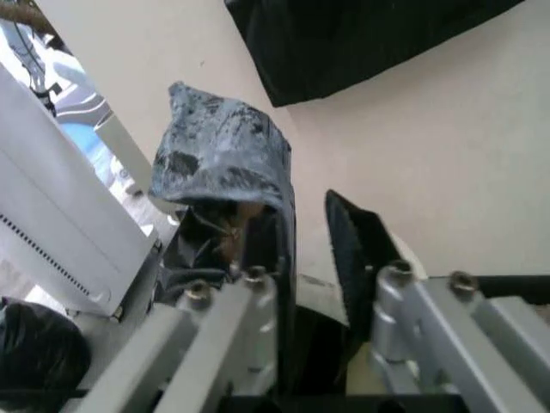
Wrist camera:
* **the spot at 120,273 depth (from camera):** 1142 mm.
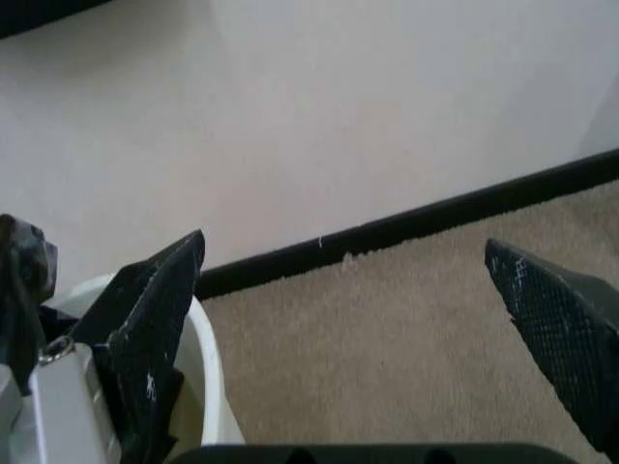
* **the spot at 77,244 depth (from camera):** 556 mm.
